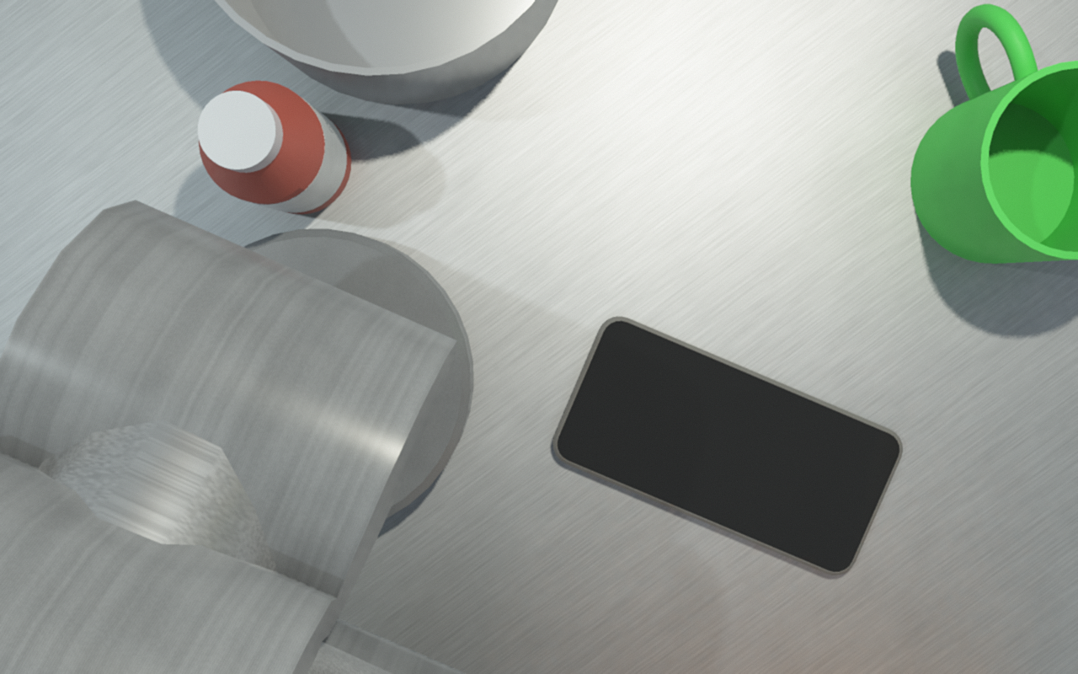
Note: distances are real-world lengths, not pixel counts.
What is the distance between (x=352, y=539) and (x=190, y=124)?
0.996 ft

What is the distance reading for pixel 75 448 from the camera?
0.346m

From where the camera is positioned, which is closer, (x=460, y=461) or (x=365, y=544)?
(x=365, y=544)

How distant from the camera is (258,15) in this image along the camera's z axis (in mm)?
571

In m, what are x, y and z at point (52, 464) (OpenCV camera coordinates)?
(-0.141, 0.037, 0.347)

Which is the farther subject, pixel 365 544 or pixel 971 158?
pixel 971 158

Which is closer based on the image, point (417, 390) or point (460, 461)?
point (417, 390)

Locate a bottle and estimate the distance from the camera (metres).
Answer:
(273, 148), 0.462 metres

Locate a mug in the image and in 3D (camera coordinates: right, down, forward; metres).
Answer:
(1016,155), at (0.229, -0.087, 0.574)

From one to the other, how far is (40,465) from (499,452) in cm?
26.6

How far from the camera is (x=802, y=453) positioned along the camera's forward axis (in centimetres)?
57.6

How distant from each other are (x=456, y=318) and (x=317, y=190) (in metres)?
0.085

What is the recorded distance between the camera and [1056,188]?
1.884 ft

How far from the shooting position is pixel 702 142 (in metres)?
0.578

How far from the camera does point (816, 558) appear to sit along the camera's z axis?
1.897 ft

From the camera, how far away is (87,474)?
336mm

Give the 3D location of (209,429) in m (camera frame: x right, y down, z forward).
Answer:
(-0.096, 0.027, 0.347)

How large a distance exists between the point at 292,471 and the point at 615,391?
0.252 meters

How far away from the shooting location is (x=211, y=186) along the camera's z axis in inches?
22.80
